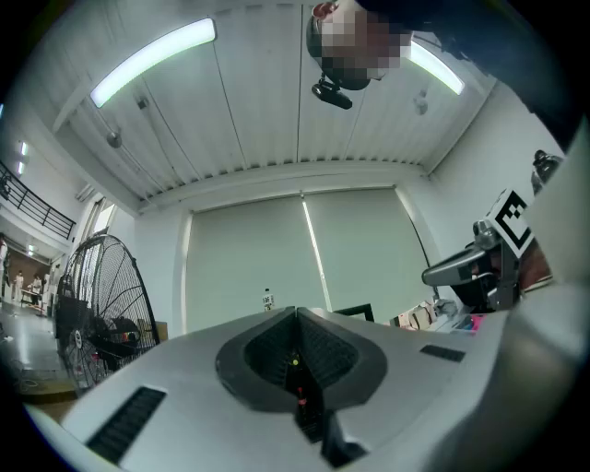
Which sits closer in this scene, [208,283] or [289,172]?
[208,283]

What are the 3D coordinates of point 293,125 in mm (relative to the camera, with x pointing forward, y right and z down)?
(1579, -27, -1489)

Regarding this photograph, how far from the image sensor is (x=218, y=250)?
194.2 cm

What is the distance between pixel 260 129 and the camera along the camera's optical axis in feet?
5.091

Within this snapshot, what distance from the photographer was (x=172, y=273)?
1.539m

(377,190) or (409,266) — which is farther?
(377,190)

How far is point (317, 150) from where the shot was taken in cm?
200.8

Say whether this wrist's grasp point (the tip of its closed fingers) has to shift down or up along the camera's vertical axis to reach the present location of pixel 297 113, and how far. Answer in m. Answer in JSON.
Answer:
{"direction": "up", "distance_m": 1.614}

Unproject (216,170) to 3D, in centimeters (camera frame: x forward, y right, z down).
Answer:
(199.6, -131.3, -110.4)

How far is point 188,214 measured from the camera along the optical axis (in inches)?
82.56

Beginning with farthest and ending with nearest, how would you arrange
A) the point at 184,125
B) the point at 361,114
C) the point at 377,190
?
the point at 377,190
the point at 361,114
the point at 184,125

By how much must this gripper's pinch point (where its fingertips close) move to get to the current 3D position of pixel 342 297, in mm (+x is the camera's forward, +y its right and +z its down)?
(1597, 612, 752)

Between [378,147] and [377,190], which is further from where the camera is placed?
[377,190]

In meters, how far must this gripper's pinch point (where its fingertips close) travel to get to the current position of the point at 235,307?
1.943

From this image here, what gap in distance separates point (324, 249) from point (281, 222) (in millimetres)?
756

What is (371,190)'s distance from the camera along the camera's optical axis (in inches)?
95.39

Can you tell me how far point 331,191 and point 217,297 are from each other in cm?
248.0

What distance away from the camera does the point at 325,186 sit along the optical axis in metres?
2.311

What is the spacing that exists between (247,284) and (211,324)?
777mm

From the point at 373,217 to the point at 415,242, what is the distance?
36.10 inches

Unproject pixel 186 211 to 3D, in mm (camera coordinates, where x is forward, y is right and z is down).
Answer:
(2064, -1911, -441)

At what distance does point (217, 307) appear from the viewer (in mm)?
1630

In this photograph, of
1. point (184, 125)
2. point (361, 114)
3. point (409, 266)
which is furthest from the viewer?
point (409, 266)

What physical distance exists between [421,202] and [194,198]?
13.865 feet

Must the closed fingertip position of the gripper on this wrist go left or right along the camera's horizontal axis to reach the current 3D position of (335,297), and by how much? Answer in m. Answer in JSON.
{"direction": "right", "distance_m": 0.510}

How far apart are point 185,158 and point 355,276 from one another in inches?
120.18

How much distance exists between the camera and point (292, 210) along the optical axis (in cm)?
221.1
